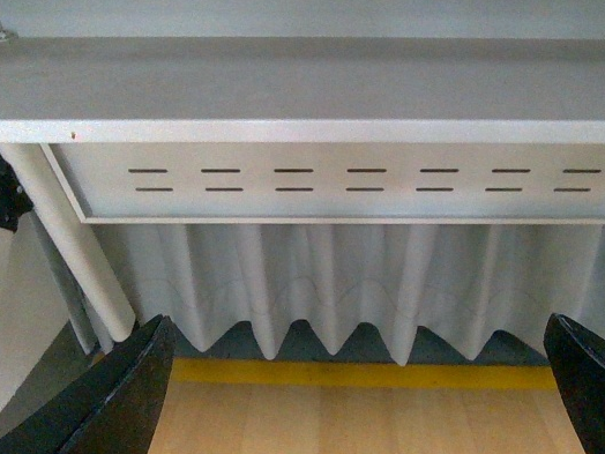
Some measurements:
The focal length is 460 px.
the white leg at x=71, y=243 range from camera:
57.1 cm
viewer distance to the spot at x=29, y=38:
54.4 cm
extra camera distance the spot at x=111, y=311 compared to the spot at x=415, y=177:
13.9 cm
